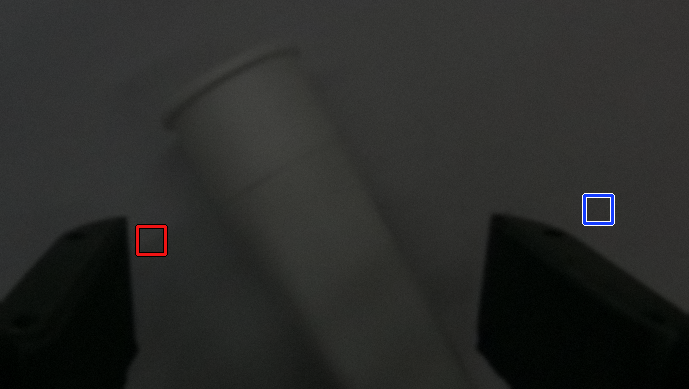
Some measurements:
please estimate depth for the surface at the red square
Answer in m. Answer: roughly 0.114 m
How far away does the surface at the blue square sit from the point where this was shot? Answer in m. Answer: roughly 0.130 m
